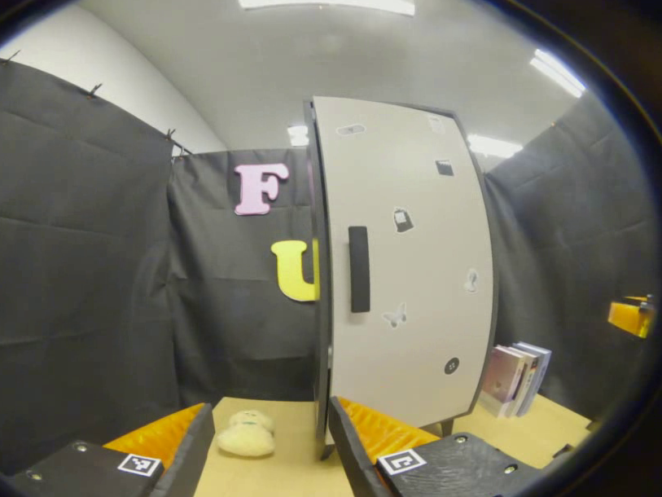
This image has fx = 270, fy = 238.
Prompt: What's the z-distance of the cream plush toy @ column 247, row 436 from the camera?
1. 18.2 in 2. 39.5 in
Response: 1.

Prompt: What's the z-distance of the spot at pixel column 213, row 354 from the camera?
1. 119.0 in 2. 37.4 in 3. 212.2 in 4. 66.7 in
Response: 2.

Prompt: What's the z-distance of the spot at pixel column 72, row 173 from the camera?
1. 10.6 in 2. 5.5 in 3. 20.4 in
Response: 3.

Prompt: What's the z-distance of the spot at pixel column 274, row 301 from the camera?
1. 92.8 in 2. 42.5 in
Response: 2.

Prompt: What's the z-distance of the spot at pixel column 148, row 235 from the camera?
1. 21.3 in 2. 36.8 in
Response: 2.

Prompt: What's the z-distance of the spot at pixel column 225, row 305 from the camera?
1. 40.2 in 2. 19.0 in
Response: 1.

